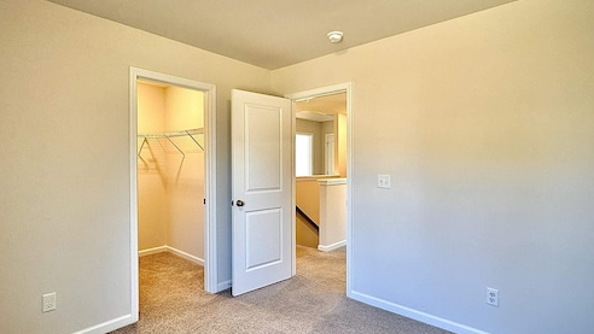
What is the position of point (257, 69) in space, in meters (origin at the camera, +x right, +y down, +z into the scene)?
(-0.45, -1.11, 3.73)

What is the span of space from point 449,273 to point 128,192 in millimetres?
2614

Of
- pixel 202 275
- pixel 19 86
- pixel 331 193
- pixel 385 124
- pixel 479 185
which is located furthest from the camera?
pixel 331 193

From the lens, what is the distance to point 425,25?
2667 millimetres

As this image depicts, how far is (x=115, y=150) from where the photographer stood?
2.52 metres

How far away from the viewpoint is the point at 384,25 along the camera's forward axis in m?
2.65

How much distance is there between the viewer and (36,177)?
7.00 ft

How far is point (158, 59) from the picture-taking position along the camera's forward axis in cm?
279

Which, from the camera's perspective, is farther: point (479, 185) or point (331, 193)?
point (331, 193)

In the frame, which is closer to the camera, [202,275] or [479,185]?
[479,185]

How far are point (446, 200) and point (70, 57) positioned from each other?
2974mm

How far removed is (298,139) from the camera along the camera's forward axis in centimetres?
831

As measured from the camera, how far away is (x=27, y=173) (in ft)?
6.87

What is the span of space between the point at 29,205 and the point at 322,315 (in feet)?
7.66

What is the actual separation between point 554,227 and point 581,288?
1.27 feet

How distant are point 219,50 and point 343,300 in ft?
8.80

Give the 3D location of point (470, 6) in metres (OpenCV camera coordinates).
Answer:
(1.21, -1.13, 2.36)

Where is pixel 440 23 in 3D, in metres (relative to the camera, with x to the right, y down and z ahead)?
(1.11, -1.12, 2.61)

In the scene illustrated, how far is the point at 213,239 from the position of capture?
10.7 feet

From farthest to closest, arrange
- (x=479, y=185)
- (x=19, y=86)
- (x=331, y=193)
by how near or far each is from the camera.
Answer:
(x=331, y=193)
(x=479, y=185)
(x=19, y=86)

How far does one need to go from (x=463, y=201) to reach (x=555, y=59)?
3.59 feet

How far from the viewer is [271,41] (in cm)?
295

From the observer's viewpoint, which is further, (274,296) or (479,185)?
(274,296)
